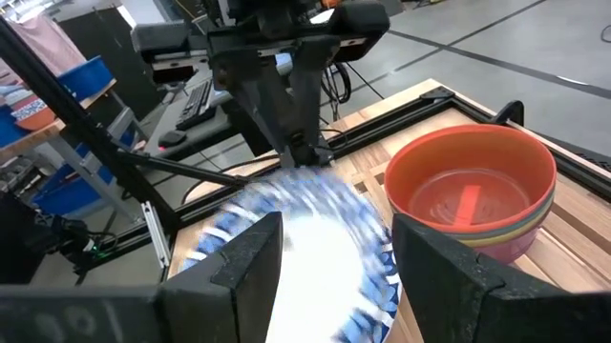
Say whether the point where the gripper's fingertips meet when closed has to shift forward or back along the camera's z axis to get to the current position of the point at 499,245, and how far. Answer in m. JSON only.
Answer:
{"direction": "forward", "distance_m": 0.105}

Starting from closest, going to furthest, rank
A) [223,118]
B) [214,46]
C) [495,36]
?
[214,46] → [223,118] → [495,36]

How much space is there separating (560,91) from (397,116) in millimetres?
1751

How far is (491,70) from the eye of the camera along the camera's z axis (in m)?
2.327

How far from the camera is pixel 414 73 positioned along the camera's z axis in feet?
9.019

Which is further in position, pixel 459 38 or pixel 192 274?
pixel 459 38

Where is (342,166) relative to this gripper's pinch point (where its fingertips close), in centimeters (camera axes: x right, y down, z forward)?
(6.2, -3.4, 60.1)

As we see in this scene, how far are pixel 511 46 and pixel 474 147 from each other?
2.866 m

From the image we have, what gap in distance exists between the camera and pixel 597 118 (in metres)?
1.608

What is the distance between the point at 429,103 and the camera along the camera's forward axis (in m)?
0.747

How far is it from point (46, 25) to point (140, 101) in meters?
1.049

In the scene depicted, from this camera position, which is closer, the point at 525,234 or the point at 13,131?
the point at 525,234

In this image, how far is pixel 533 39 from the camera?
2.451 meters

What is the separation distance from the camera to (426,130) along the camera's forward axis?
27.21 inches

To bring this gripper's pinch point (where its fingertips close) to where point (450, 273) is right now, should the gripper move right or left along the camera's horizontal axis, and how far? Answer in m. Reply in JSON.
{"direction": "right", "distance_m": 0.020}

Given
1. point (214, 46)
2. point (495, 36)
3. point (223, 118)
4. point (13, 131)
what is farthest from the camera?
point (495, 36)

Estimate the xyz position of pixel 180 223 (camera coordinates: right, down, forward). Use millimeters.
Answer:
(-312, 122, 745)

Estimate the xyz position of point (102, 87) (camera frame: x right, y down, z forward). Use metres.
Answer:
(-1.635, -0.677, 2.416)

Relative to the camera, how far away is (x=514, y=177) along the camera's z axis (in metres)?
0.264

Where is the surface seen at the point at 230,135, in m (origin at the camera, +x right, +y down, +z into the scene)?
(-0.259, -0.121, 1.007)

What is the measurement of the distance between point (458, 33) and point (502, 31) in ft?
1.366

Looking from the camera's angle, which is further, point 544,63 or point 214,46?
point 544,63

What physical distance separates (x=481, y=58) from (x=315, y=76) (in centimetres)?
282.9

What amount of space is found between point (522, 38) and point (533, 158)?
2988 mm

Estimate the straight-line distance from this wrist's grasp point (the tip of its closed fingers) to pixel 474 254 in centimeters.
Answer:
4.6

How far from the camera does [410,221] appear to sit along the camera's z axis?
0.313 feet

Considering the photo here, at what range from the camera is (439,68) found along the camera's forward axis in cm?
266.8
